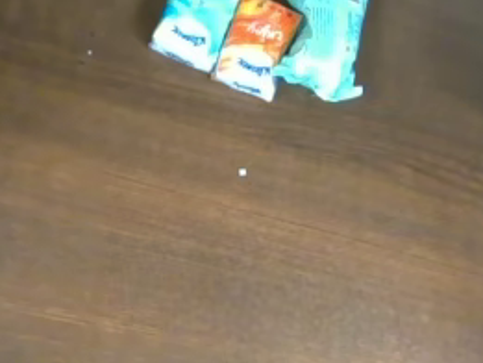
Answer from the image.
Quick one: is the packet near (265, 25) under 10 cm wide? Yes.
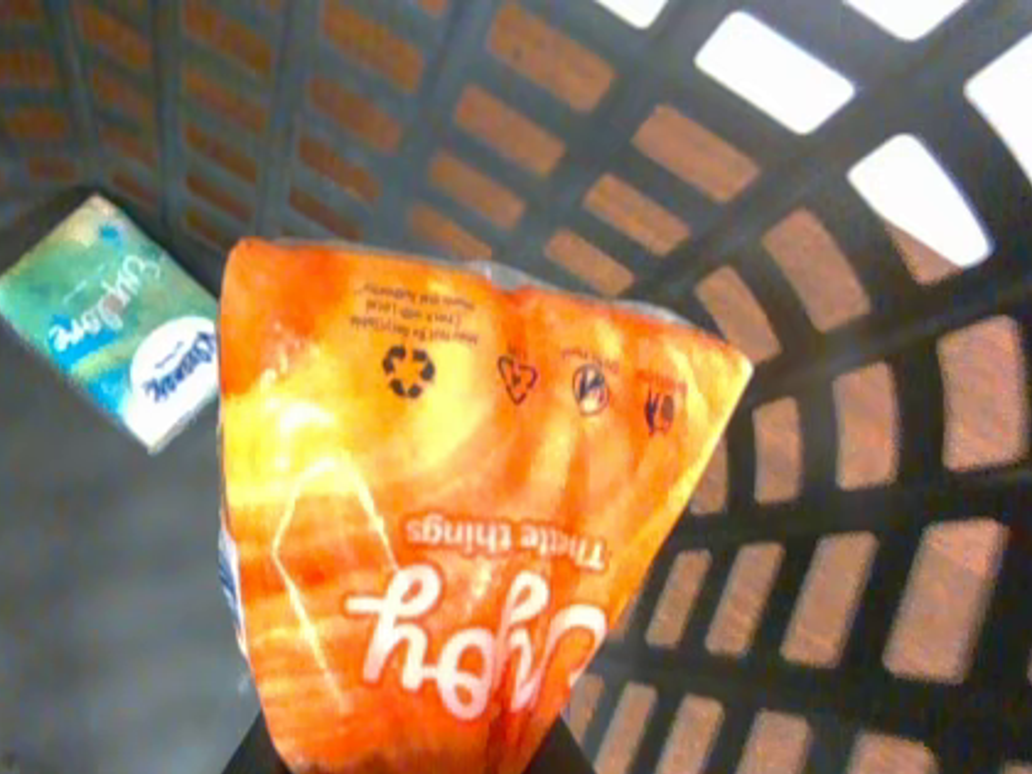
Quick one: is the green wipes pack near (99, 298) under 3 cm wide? No.
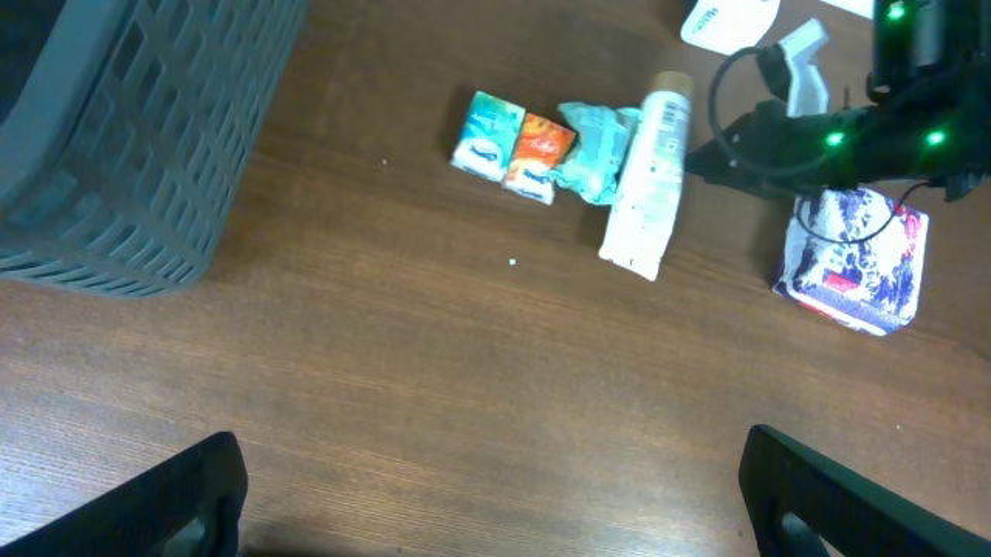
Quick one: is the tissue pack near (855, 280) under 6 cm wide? No.
